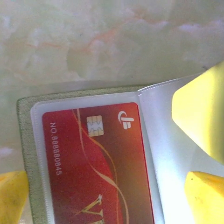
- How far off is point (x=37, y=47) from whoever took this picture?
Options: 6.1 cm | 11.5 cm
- 11.5 cm
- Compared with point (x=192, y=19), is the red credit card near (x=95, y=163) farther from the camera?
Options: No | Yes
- No
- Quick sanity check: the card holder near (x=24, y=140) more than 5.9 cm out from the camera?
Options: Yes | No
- Yes
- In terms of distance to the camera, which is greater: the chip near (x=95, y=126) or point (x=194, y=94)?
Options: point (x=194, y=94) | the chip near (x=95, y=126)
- the chip near (x=95, y=126)
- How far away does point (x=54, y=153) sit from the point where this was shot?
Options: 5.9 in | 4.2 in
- 4.2 in
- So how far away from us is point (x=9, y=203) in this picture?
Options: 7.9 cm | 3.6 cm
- 7.9 cm
